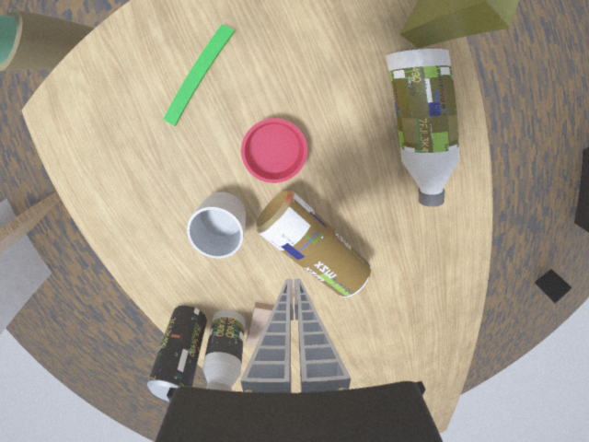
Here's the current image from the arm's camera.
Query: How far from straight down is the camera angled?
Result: 26 degrees
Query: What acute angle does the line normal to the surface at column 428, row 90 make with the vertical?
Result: 24 degrees
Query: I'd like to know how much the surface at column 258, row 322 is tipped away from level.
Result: 0 degrees
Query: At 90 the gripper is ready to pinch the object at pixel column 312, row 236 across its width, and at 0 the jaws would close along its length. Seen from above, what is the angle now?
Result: 46 degrees
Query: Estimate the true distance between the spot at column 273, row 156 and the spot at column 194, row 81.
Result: 0.110m
